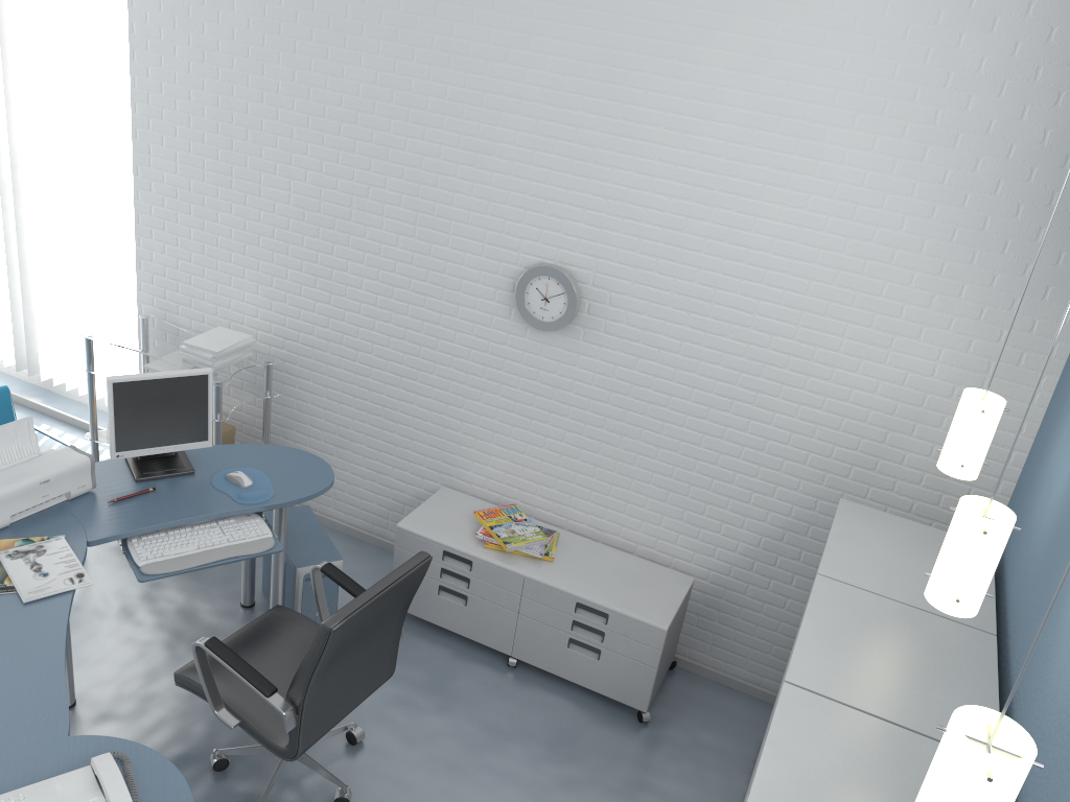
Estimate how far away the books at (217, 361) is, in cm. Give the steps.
Edges: (181, 357), (253, 355)
Actual span ≈ 34.0 cm
Span in the image = √((253 - 181)² + (357 - 355)²) = 72 px
Focal length ≈ 930 px
Distance from the camera = focal length · actual span / span in the image = 930 · 34.0 / 72 = 439.2 cm
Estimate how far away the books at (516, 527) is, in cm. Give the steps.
Edges: (473, 512), (549, 539)
Actual span ≈ 34.9 cm
Span in the image = √((549 - 473)² + (539 - 512)²) = 81 px
Distance from the camera = focal length · actual span / span in the image = 930 · 34.9 / 81 = 400.7 cm
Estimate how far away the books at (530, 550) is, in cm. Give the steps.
Edges: (477, 530), (556, 545)
Actual span ≈ 34.8 cm
Span in the image = √((556 - 477)² + (545 - 530)²) = 80 px
Distance from the camera = focal length · actual span / span in the image = 930 · 34.8 / 80 = 404.5 cm
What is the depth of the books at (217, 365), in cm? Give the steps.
Edges: (180, 355), (253, 355)
Actual span ≈ 34.3 cm
Span in the image = 253 - 180 = 73 px
Distance from the camera = focal length · actual span / span in the image = 930 · 34.3 / 73 = 437.0 cm
